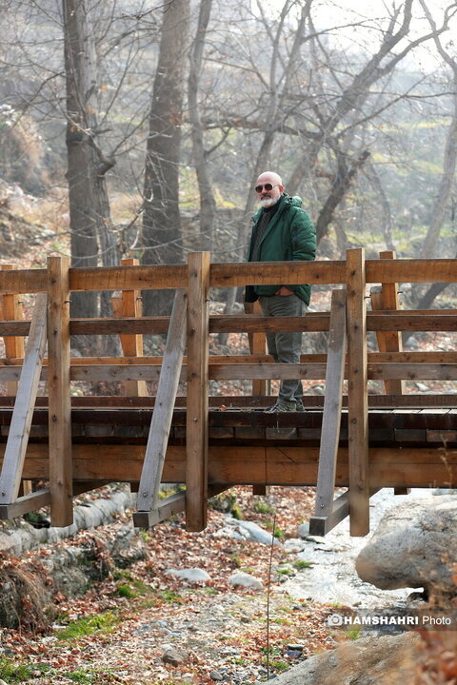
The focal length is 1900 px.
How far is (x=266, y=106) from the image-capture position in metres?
37.9

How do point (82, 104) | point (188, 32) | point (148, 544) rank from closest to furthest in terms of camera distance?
point (148, 544), point (82, 104), point (188, 32)

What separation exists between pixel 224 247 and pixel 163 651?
24391 millimetres

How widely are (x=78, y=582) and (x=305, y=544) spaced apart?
6477 millimetres

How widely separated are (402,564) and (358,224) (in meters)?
33.9

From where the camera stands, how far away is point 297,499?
32.9 m

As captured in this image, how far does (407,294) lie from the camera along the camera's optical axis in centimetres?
5412

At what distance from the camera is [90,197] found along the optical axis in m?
34.5

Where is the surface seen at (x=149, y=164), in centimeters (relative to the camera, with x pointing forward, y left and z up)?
(3797, 157, 357)

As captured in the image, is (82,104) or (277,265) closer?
(277,265)

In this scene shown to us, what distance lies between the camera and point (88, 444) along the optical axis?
14.3m

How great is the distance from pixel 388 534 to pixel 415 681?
50.5ft

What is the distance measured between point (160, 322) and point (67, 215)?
3470cm

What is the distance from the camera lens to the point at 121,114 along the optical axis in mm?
69562

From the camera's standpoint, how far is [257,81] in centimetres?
5503

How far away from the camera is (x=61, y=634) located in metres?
20.8

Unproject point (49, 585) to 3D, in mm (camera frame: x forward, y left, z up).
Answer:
(22203, 2087, -2844)

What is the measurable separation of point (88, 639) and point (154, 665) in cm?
131

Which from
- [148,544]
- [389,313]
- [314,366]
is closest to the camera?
[314,366]

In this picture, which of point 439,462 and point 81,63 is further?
point 81,63

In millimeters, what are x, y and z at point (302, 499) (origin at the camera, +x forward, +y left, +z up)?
(33094, -1286, -2746)

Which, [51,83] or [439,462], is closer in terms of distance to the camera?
[439,462]

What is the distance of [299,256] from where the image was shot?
15.3 metres
